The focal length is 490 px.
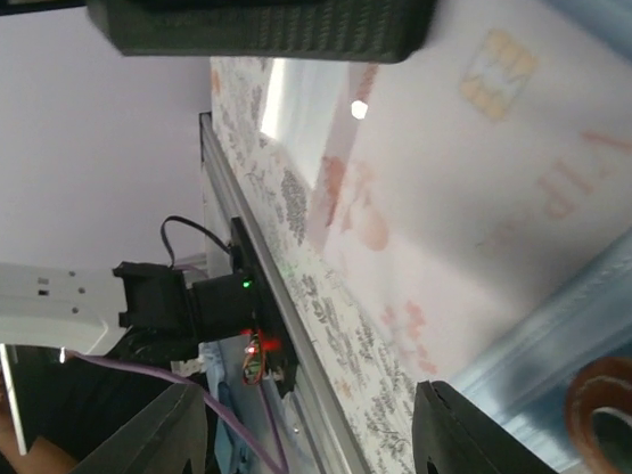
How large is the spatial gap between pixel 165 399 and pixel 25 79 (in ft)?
2.038

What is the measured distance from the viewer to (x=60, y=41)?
21.97 inches

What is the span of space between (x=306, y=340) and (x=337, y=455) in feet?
0.302

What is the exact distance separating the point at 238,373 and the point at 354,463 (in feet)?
1.333

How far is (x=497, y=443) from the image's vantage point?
0.066 meters

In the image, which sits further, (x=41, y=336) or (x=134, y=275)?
(x=134, y=275)

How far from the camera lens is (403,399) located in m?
0.255

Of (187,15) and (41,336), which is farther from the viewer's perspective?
(41,336)

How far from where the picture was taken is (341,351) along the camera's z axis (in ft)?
1.087

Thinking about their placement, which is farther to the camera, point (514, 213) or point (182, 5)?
point (182, 5)

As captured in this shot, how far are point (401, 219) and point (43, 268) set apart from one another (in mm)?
374

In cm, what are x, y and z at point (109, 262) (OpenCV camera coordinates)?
(-34.2, 4.2, 80.2)

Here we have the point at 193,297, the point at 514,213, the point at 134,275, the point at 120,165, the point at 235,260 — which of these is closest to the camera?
the point at 514,213

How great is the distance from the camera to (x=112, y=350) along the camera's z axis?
16.65 inches

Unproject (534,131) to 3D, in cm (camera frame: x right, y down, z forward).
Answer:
(2.9, -1.4, 6.4)

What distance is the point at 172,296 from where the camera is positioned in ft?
1.458

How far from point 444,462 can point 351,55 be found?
6.8 centimetres

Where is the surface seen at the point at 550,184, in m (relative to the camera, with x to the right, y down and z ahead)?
(0.031, -0.007, 0.065)

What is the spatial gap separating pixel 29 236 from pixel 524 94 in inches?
31.07

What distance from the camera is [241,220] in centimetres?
54.1

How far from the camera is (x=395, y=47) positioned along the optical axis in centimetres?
7.6

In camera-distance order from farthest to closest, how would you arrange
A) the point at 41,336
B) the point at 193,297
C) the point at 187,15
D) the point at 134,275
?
the point at 193,297 > the point at 134,275 > the point at 41,336 > the point at 187,15

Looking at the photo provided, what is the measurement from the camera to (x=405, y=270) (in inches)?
3.79
